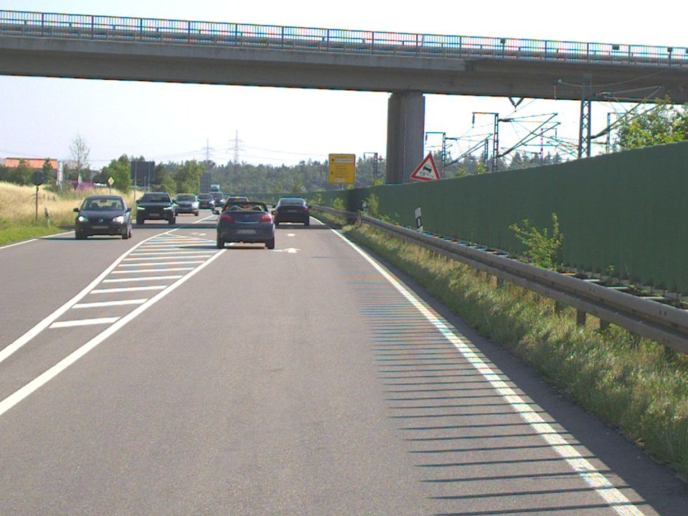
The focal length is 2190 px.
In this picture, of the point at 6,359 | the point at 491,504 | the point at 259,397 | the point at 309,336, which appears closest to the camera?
the point at 491,504

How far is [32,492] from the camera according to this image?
11.5 metres

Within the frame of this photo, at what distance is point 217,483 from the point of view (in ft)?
38.9

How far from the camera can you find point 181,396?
17.0 meters

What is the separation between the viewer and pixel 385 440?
1407 centimetres

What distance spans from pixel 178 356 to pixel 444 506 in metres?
10.0

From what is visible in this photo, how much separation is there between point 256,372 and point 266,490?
7727 millimetres

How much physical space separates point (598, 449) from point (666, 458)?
53 cm

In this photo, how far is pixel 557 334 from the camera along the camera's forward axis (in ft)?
75.1

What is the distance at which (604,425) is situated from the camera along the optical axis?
15.2 metres

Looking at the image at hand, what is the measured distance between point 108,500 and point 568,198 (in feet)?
53.6

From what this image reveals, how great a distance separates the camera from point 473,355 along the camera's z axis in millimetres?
21424

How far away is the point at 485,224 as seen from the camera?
132 ft

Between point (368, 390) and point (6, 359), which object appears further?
point (6, 359)

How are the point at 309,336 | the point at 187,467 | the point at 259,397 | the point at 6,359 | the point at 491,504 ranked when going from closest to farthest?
the point at 491,504, the point at 187,467, the point at 259,397, the point at 6,359, the point at 309,336

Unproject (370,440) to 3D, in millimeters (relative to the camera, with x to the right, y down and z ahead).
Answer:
(169, 1163, 14028)

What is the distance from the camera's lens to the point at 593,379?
1805cm

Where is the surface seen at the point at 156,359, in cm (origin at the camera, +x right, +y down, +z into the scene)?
(-177, 95, 2069)

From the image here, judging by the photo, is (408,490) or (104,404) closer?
(408,490)

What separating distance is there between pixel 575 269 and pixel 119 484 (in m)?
14.3

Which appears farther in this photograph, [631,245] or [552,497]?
[631,245]

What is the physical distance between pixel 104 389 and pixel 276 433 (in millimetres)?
3437

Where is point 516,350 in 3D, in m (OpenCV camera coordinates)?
(1.78, 0.94, 22.52)
